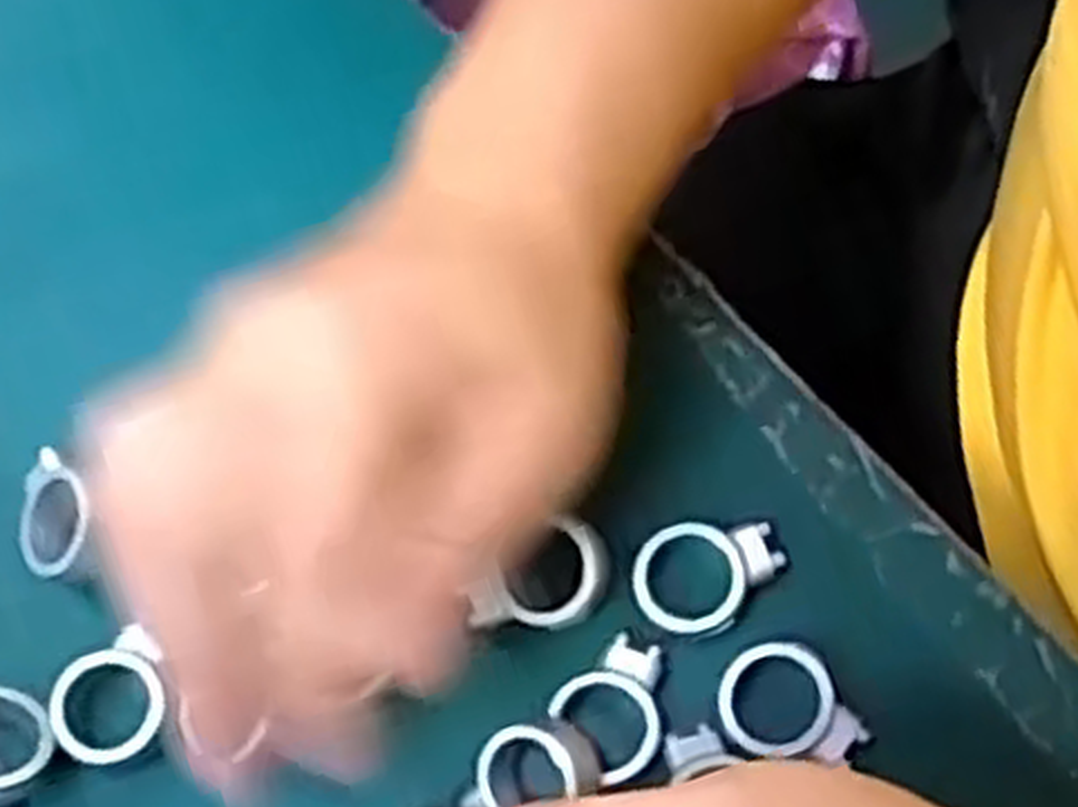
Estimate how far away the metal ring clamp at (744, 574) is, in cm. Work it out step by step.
Endpoints: (630, 569), (787, 569)
Actual size ≈ 3.6 cm
Size in the image = 787 - 630 = 157 px
Focal length ≈ 1420 px
Depth = focal length · actual size / size in the image = 1420 · 3.6 / 157 = 32.6 cm
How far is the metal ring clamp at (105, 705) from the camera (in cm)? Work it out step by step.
Endpoints: (126, 630), (126, 766)
Actual size ≈ 3.1 cm
Size in the image = 766 - 630 = 136 px
Depth = focal length · actual size / size in the image = 1420 · 3.1 / 136 = 32.4 cm
